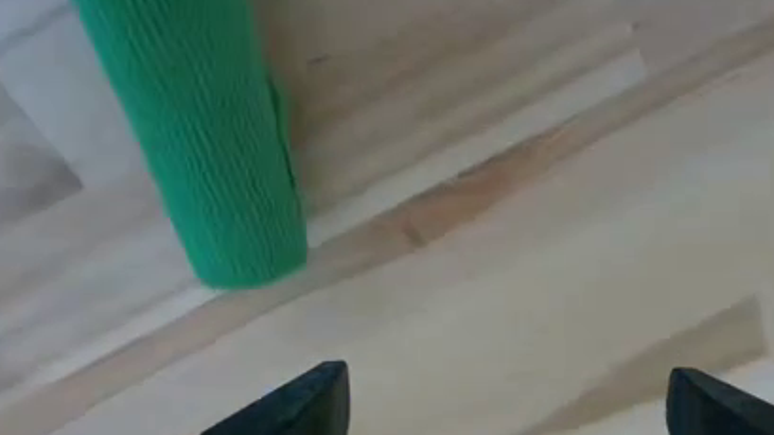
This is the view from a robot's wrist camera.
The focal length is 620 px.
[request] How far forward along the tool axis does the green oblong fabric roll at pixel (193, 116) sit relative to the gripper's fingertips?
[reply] Estimated 4.4 centimetres.
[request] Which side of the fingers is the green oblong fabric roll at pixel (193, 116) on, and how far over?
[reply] It's 7.0 centimetres to the left.
